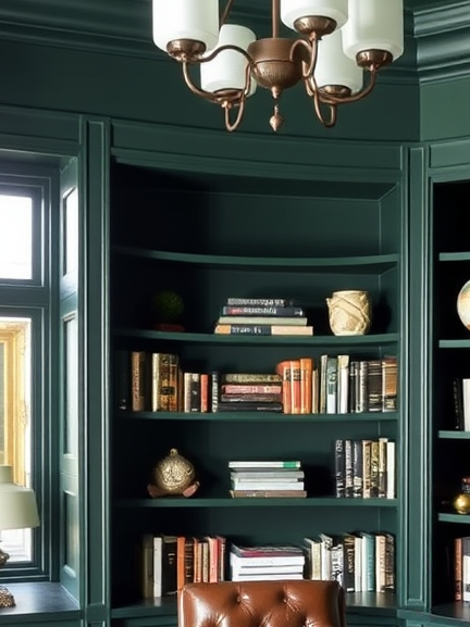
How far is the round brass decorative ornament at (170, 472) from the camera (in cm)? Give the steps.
Endpoints: (148, 483), (199, 483)
True size ~ 19.8 cm
Apparent size = 199 - 148 = 51 px
Focal length ~ 1090 px
Distance = focal length * true size / apparent size = 1090 * 19.8 / 51 = 423.2 cm
